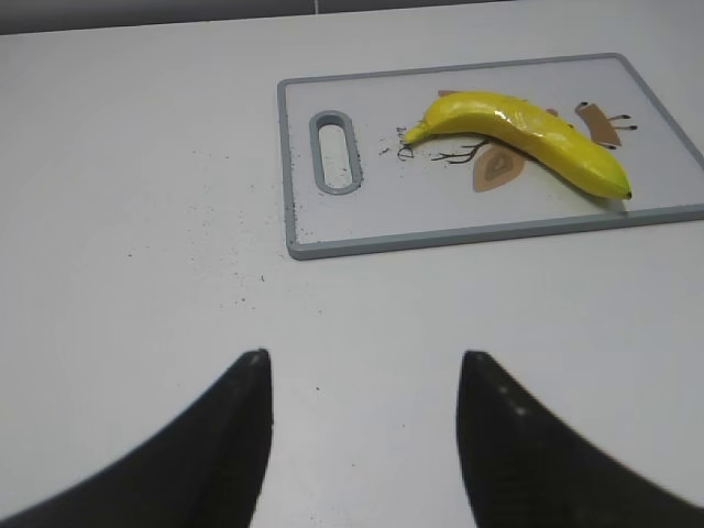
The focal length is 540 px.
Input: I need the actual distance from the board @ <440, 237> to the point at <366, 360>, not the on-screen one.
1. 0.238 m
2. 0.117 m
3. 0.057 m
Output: 2
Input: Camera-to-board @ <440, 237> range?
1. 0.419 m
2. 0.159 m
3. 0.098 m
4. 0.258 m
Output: 1
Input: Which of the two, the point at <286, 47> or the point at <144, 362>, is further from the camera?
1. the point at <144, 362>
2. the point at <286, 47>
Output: 2
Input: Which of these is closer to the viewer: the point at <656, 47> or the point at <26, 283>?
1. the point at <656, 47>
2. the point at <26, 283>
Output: 2
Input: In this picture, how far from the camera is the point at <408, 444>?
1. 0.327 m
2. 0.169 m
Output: 1
